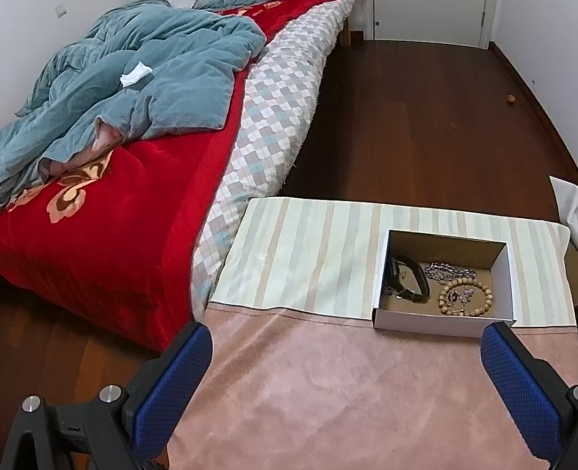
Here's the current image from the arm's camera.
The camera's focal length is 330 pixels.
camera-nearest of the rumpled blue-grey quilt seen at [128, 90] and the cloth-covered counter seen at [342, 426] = cloth-covered counter
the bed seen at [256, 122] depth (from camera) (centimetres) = 69.7
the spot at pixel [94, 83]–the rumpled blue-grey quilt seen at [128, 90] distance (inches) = 7.6
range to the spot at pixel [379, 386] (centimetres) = 36.7
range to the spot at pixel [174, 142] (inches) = 26.2
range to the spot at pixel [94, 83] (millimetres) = 770
